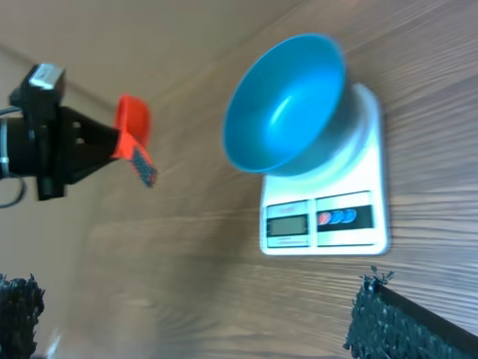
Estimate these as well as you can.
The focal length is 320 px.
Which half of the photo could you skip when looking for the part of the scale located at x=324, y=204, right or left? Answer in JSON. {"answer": "left"}
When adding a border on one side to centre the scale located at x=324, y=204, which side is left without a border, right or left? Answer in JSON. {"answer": "left"}
